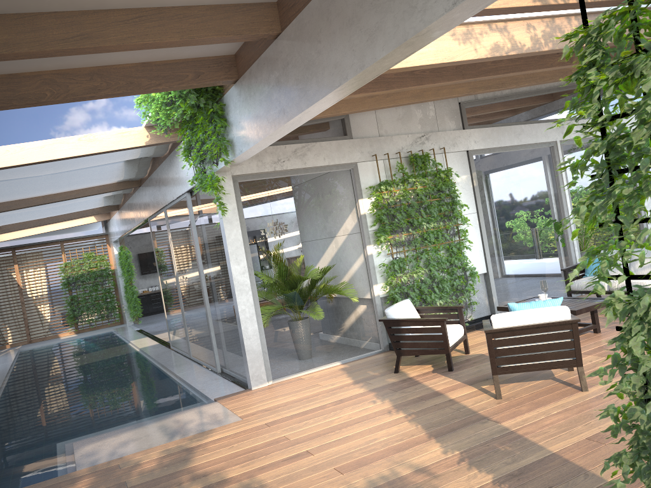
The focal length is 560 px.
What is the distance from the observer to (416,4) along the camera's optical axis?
3050mm

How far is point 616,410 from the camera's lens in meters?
2.40

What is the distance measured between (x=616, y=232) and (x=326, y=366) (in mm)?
5495

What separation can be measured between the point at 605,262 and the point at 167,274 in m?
9.36

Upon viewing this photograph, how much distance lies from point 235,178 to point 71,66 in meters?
2.46

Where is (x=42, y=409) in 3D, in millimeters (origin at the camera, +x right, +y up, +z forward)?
(-4138, -2425, 8255)

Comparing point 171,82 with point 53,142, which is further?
point 53,142

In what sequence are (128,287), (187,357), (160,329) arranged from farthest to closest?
(128,287), (160,329), (187,357)

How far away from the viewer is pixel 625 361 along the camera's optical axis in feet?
7.73

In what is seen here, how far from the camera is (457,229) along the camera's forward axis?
27.4 ft

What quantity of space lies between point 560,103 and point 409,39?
7.59 m

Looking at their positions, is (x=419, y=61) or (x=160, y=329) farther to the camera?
(x=160, y=329)

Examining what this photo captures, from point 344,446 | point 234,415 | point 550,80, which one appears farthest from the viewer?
point 550,80

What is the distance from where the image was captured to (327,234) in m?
7.58

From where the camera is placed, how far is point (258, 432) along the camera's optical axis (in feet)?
17.3

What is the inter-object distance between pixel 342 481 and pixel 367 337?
3.87 m

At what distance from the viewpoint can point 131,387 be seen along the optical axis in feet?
28.6

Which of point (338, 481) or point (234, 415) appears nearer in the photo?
point (338, 481)

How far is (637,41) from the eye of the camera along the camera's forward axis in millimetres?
2109

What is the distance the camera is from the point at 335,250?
7.62 m

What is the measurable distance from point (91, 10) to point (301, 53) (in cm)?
152

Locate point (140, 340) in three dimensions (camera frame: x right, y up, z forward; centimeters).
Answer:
(-451, -237, 1377)

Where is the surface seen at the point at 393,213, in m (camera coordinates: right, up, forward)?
(0.94, 0.42, 7.85)
